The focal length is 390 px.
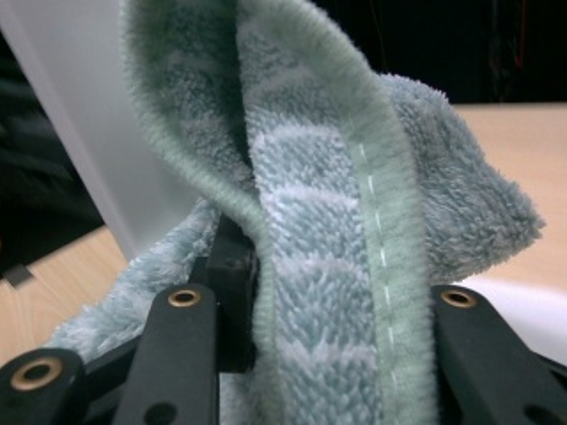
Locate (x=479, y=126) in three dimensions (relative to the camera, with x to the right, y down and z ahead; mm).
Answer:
(212, -93, 428)

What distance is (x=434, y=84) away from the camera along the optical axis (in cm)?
164.4

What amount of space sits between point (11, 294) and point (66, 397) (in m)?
0.387

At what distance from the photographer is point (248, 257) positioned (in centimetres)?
7.6

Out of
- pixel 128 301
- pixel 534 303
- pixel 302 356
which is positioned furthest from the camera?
pixel 534 303

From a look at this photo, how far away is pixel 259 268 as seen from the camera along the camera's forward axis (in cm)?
7.7

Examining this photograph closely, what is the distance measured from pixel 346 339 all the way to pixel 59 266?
402 mm

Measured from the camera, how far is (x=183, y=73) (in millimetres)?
71

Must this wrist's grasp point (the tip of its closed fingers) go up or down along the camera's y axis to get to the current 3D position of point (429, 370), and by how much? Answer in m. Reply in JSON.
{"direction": "down", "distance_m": 0.020}

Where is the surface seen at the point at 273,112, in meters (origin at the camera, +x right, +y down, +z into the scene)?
(-0.002, -0.018, 0.070)

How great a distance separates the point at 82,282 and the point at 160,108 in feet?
1.065

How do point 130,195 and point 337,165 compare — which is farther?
point 130,195

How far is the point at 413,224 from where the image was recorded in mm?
68

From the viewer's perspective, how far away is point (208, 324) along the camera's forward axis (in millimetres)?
62

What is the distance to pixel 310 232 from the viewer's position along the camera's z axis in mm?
66

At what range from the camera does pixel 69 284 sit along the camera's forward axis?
1.132ft

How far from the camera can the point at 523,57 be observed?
6.032 feet

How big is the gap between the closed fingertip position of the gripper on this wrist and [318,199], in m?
0.046

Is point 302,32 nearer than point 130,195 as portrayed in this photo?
Yes

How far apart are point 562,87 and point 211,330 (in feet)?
6.999

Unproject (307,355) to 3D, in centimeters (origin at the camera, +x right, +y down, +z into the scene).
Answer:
(0.4, 2.3, 6.2)

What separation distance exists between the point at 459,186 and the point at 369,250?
0.037 m

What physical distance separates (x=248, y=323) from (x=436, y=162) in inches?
2.22

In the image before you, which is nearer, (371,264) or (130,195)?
(371,264)

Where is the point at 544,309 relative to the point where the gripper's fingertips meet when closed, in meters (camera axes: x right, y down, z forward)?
(0.128, 0.042, 0.087)

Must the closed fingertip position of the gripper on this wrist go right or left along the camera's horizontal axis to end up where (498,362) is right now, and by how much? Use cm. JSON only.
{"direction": "right", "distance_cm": 2.9}

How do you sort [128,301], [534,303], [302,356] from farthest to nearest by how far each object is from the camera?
[534,303] → [128,301] → [302,356]
